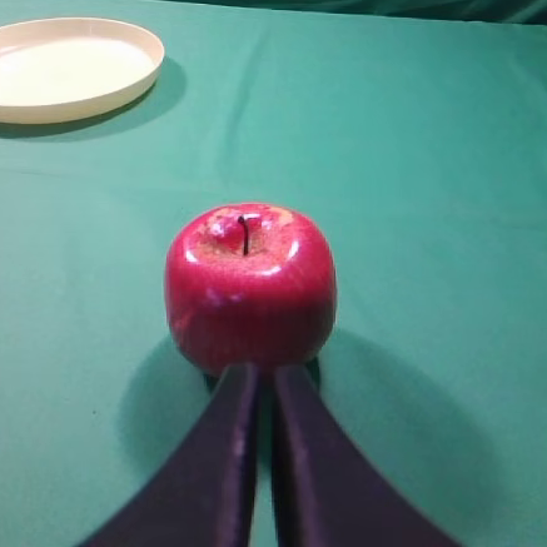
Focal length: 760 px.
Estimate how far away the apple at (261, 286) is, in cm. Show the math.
True size ≈ 5.8 cm
Edges: (166, 295), (334, 280)
Size in the image = sqrt((334 - 166)^2 + (295 - 280)^2) = 169 px
Distance = focal length * true size / size in the image = 760 * 5.8 / 169 = 26.1 cm
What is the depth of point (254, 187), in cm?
44.7
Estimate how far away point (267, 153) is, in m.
0.482
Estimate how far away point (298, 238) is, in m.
0.258
